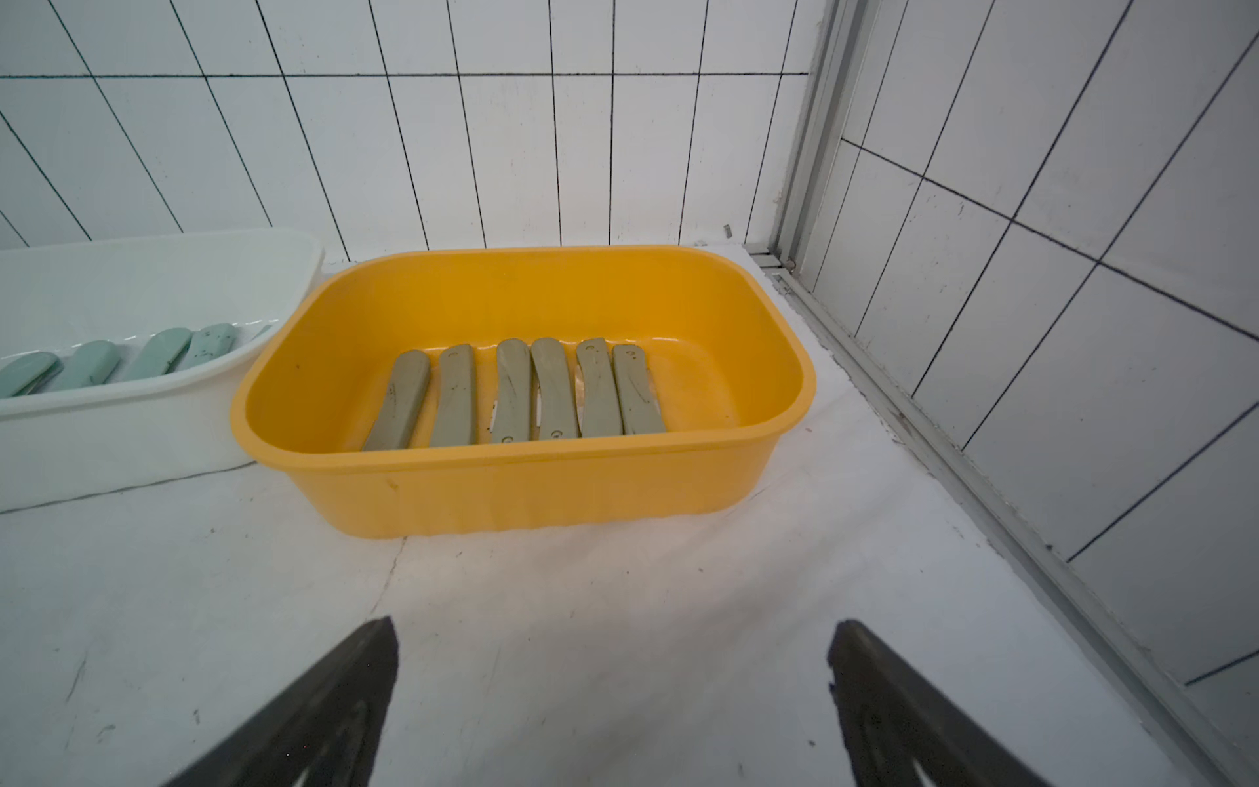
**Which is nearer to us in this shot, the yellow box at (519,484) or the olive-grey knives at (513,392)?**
The yellow box

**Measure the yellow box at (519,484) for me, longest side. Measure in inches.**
Approx. 9.2 inches

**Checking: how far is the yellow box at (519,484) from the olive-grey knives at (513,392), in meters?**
Approx. 0.089 meters

